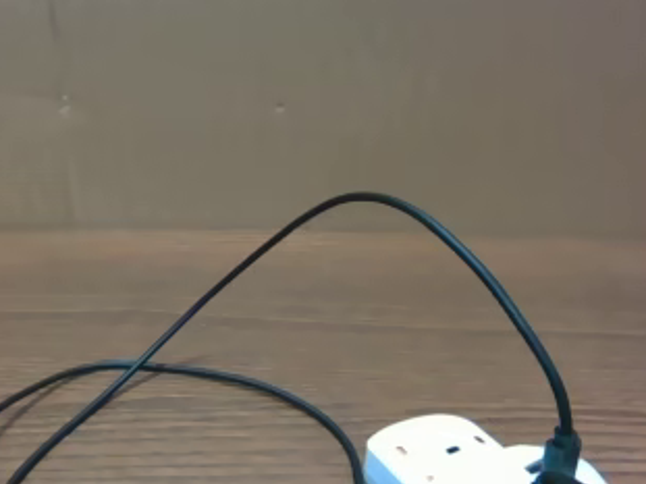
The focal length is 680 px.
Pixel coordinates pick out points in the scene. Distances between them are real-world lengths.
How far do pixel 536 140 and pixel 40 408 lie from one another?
0.466m

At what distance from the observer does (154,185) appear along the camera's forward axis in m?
0.610

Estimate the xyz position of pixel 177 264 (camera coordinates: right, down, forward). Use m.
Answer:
(-0.123, 0.019, 0.557)

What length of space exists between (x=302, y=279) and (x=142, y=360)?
0.169 m

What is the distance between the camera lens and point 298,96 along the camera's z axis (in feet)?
1.937

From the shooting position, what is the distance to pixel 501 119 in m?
0.615

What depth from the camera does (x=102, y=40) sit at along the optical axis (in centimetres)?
55.6

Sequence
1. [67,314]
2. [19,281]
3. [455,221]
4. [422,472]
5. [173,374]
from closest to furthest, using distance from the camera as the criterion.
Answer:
1. [422,472]
2. [173,374]
3. [67,314]
4. [19,281]
5. [455,221]

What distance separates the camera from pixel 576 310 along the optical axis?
531 millimetres

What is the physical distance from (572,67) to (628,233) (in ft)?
0.548

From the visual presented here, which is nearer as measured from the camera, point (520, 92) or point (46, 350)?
point (46, 350)

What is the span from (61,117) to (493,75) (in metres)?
0.374

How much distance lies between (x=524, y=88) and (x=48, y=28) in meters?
0.405

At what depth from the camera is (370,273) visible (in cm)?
56.8

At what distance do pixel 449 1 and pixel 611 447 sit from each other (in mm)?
357

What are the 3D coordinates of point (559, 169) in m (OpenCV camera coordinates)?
(0.202, -0.063, 0.638)

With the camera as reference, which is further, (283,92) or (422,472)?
(283,92)

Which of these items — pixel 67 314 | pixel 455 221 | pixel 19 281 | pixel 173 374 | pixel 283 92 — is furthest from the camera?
pixel 455 221

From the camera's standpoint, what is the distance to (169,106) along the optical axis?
58.4 centimetres

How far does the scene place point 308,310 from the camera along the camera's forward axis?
50.4 cm

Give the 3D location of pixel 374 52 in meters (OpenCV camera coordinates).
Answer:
(0.040, -0.158, 0.582)

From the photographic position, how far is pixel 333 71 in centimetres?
58.5

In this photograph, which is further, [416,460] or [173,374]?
[173,374]
